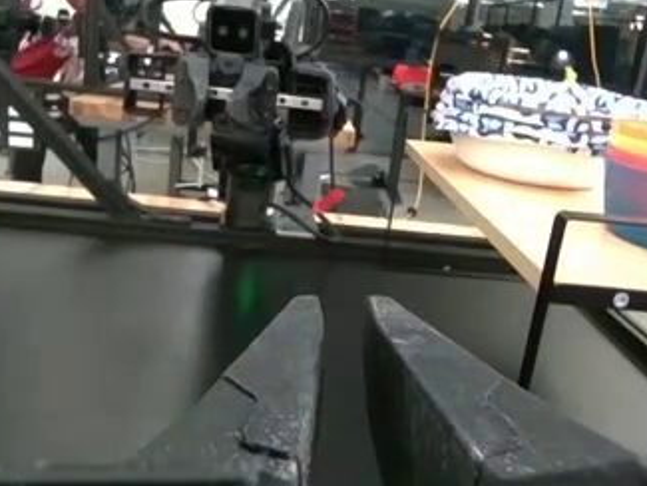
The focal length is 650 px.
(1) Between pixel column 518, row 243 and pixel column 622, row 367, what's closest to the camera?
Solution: pixel column 518, row 243
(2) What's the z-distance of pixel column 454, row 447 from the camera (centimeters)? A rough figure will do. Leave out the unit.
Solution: 7
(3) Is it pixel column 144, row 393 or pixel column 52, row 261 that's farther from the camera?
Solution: pixel column 52, row 261
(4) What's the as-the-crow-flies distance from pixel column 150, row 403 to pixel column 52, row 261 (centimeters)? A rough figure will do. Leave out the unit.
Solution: 27
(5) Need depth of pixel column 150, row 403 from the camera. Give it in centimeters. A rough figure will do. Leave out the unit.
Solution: 42
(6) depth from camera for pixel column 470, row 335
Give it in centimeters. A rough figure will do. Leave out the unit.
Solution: 59
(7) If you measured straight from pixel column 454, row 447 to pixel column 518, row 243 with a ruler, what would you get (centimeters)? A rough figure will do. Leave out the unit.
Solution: 31
